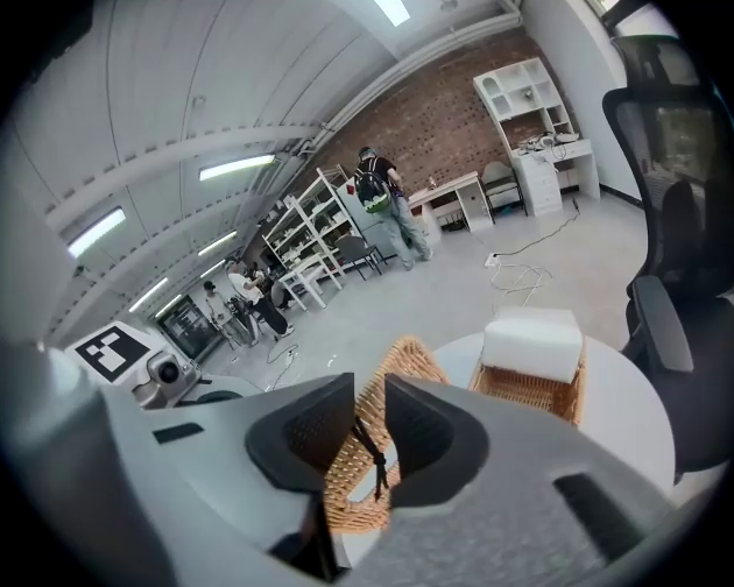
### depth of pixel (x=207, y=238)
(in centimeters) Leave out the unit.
391

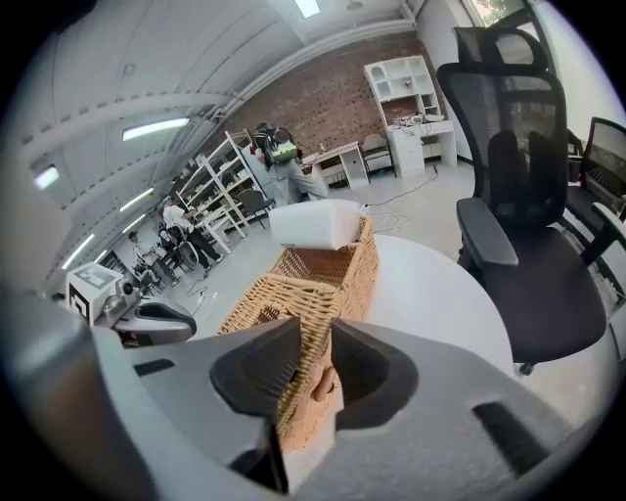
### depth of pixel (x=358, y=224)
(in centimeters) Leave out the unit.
22

